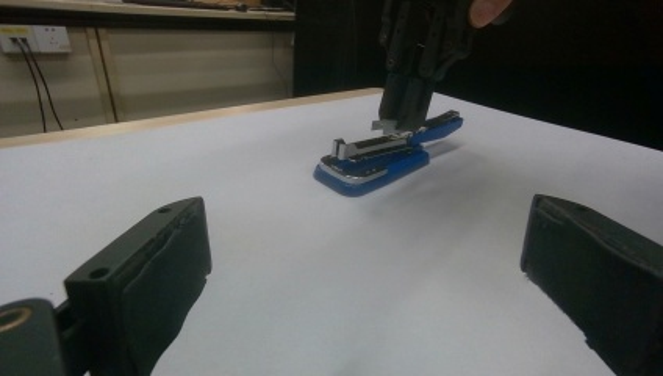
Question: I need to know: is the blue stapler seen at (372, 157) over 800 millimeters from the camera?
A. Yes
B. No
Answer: B

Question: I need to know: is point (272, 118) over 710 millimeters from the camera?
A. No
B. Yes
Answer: A

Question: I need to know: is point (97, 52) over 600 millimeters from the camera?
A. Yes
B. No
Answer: A

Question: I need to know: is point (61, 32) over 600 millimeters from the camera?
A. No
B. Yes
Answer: B

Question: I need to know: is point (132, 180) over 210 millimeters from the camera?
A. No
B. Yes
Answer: B

